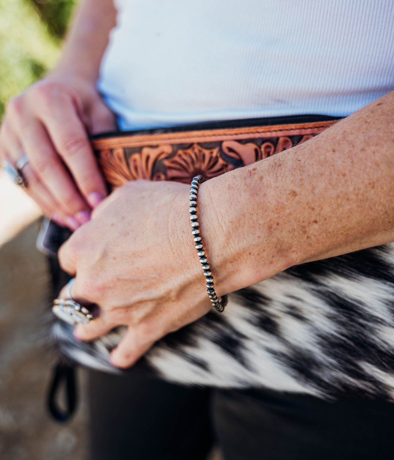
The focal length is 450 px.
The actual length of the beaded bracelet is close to 0.06m.
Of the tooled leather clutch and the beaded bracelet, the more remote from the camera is the tooled leather clutch.
